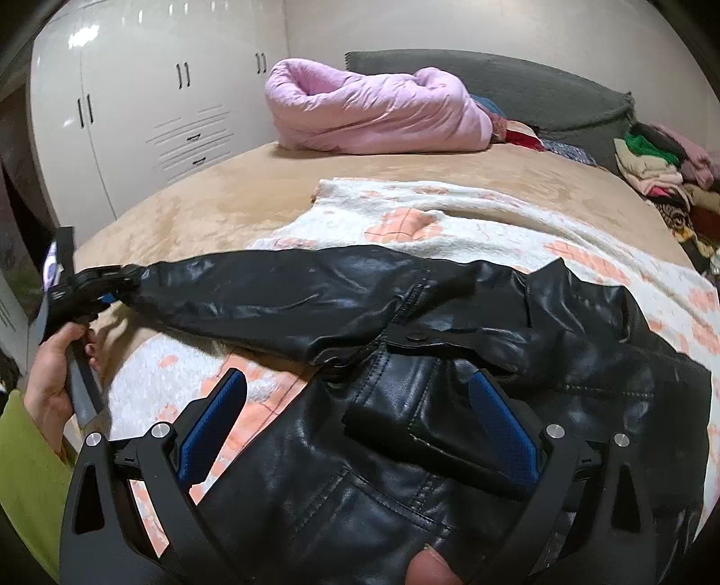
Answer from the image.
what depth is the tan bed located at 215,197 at 0.652 metres.
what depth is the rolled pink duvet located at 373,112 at 0.752 metres.
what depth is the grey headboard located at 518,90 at 1.193 metres.
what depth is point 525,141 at 1.156 metres.
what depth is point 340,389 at 0.211 metres.
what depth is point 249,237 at 0.441 metres.
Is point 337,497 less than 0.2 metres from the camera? Yes
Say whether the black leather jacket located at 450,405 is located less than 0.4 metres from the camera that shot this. Yes
